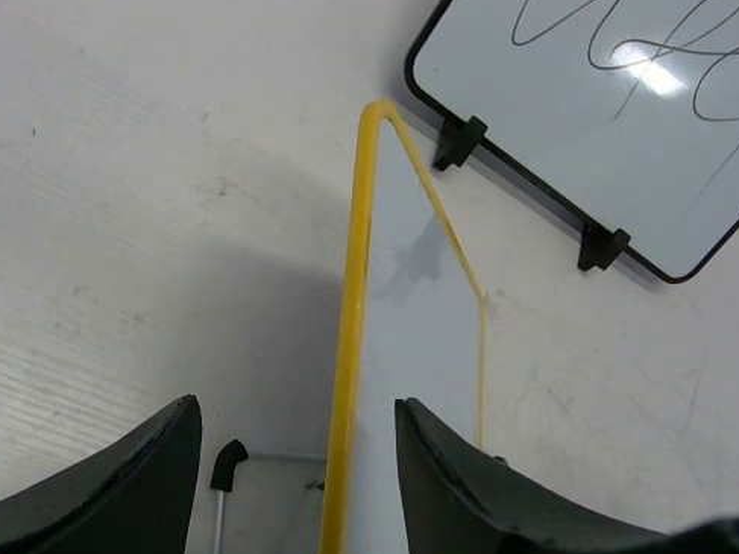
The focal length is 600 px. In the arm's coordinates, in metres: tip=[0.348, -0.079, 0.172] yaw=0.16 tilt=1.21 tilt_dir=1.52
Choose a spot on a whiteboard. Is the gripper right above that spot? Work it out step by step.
Whiteboard: at (645, 90)
Where the gripper would land: (150, 450)
Gap right in the picture ≈ 0.285 m
Gap up in the picture ≈ 0.248 m
Picture right, in the arm's axes = (cos(yaw), sin(yaw)) = (cos(0.16), sin(0.16)) = (0.987, 0.159)
Picture up, in the arm's axes = (-sin(yaw), cos(yaw)) = (-0.159, 0.987)
Move = gap right × picture right + gap up × picture up = 0.285 × (0.987, 0.159) + 0.248 × (-0.159, 0.987) = (0.242, 0.290) m
Goal = tip + move = (0.348, -0.079) + (0.242, 0.290) = (0.590, 0.211) m
Distance to move = √(0.242² + 0.290²) = 0.378 m
Lined up (within 0.02 m)? 0.378 ≥ 0.02, so no
